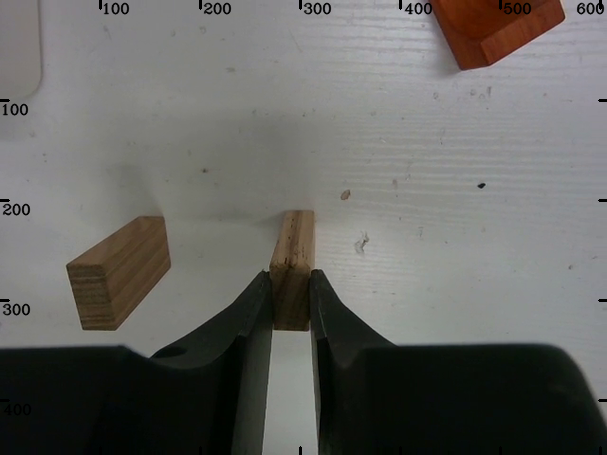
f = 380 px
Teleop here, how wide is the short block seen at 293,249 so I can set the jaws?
Approx. 1.5 cm
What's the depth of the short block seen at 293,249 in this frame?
Approx. 14.8 cm
